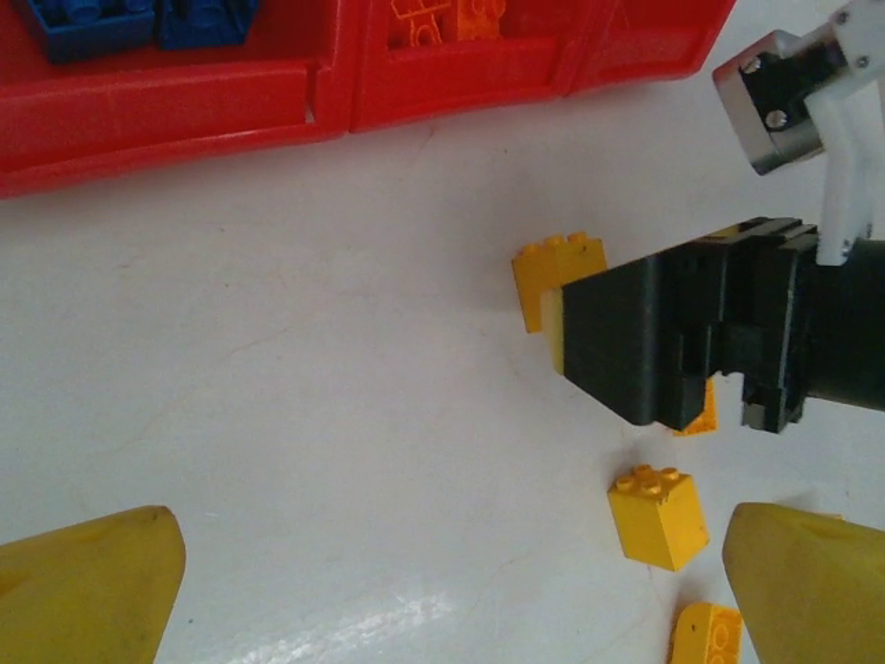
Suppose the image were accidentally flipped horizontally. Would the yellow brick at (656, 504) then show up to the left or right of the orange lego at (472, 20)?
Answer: Left.
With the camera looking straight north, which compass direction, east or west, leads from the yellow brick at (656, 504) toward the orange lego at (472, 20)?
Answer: West.
